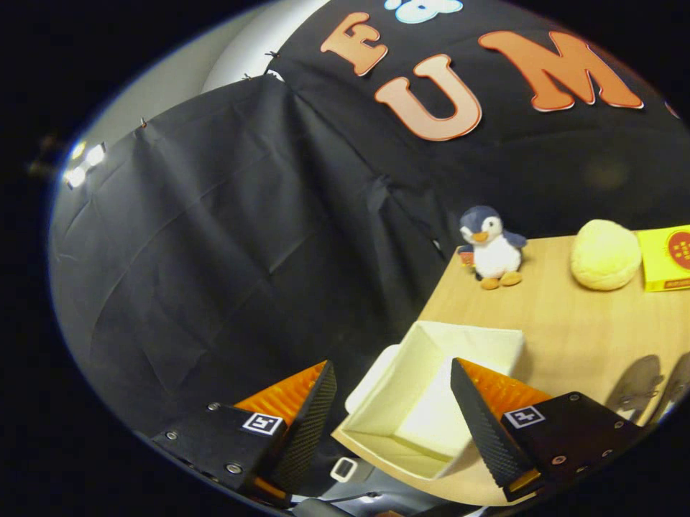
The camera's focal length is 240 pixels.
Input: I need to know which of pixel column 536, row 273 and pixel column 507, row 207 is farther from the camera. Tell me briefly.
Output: Pixel column 507, row 207, I'd say.
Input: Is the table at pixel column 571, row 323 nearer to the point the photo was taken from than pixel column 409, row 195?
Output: yep
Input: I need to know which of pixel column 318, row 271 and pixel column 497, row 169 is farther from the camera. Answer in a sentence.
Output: Pixel column 318, row 271 sits farther back.
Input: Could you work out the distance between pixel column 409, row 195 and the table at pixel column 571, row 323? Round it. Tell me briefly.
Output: roughly 33 inches
